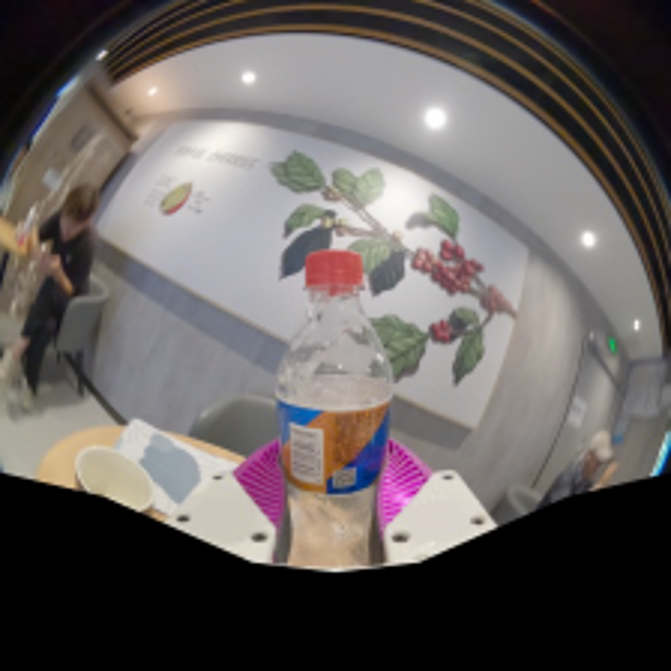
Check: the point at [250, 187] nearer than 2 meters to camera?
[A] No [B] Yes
[B] Yes

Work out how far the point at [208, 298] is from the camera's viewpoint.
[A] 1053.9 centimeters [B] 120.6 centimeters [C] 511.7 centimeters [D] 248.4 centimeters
[B] 120.6 centimeters

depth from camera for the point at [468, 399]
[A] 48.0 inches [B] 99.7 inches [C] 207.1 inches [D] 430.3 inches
[A] 48.0 inches

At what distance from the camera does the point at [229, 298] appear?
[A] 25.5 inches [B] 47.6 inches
[B] 47.6 inches

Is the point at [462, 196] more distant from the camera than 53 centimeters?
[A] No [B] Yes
[B] Yes

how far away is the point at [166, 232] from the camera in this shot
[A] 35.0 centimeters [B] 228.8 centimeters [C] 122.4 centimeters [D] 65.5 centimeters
[C] 122.4 centimeters

